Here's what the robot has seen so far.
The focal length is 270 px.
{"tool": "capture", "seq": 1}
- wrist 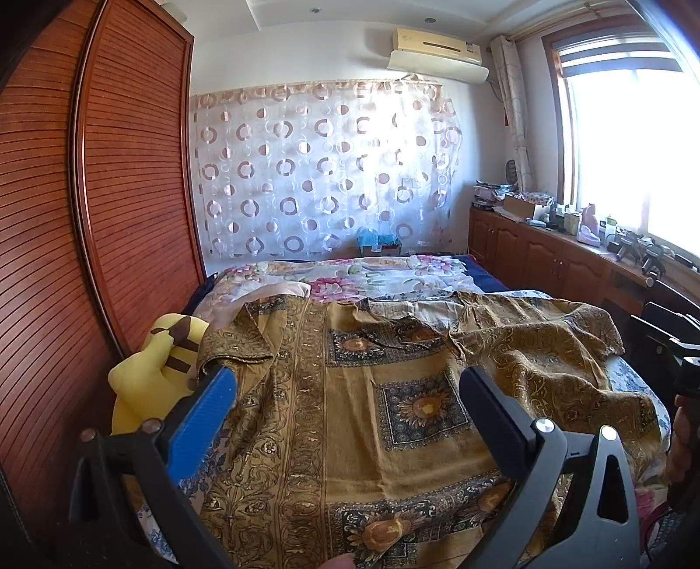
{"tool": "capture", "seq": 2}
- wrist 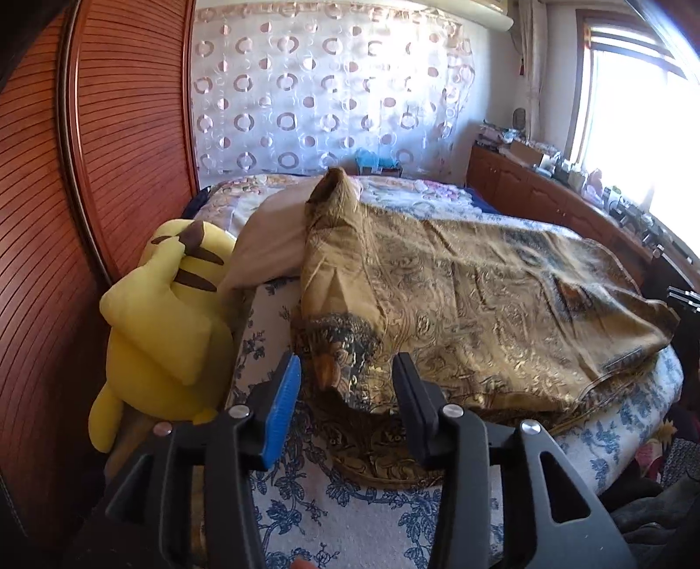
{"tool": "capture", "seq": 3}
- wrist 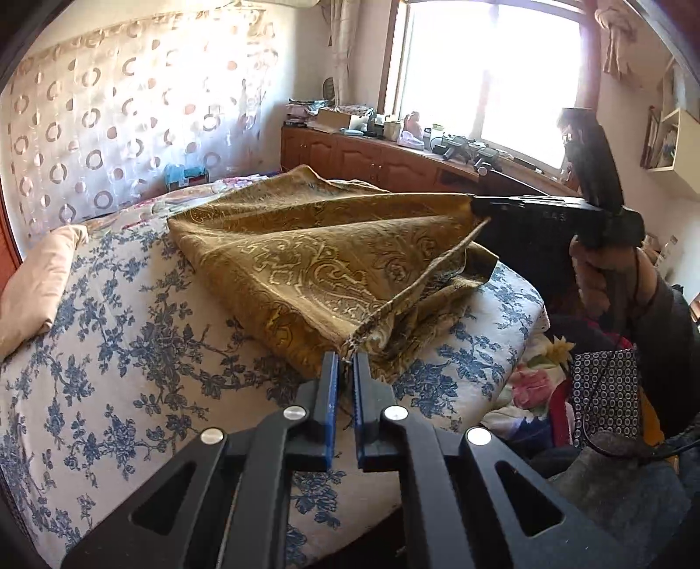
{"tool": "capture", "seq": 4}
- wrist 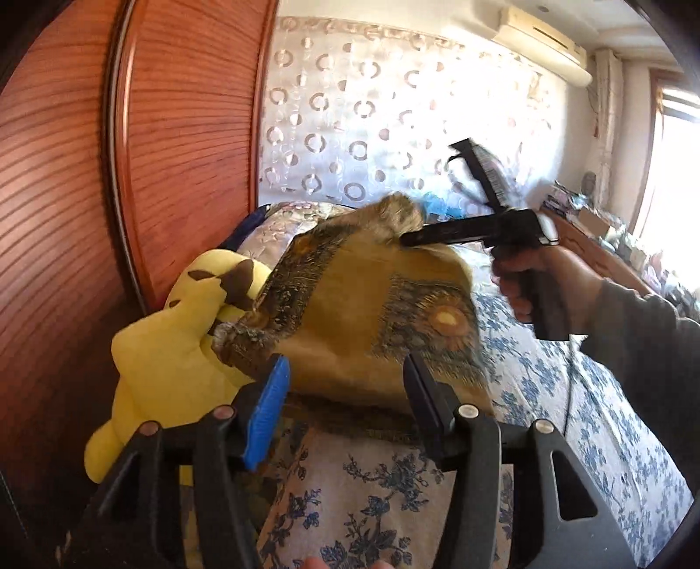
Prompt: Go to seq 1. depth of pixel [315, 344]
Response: 39 cm

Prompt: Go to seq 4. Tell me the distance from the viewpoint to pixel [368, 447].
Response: 16 cm

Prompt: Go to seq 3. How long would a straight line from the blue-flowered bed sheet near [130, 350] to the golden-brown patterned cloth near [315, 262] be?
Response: 18 cm

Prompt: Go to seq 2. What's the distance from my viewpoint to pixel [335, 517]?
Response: 11 cm

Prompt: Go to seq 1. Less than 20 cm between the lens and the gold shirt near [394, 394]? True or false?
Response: False

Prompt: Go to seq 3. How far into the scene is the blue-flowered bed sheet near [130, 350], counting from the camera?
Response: 17 cm

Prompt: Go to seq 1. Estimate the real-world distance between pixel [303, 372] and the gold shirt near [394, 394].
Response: 12 cm

